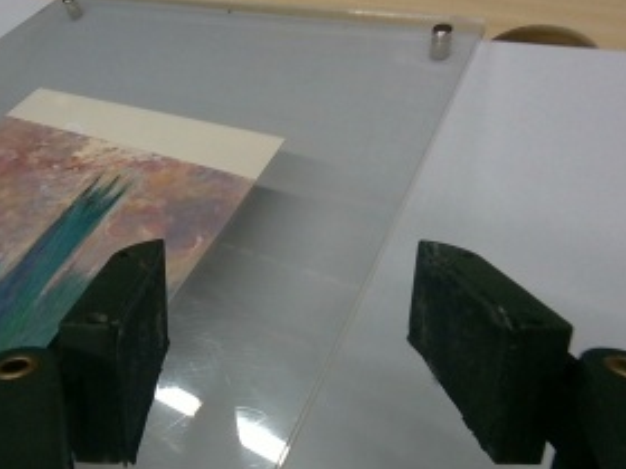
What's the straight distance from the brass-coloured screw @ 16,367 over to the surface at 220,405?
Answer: ~3.8 inches
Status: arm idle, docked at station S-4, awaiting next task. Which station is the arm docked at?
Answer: The arm is docked at station S-4.
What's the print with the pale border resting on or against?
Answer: a clear, glossy acrylic-like panel
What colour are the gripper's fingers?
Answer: black
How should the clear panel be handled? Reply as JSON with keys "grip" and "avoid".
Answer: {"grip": "hold gently by the edges with soft pads", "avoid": "scraping the glossy face or bending it"}
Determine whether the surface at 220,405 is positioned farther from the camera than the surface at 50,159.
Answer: No
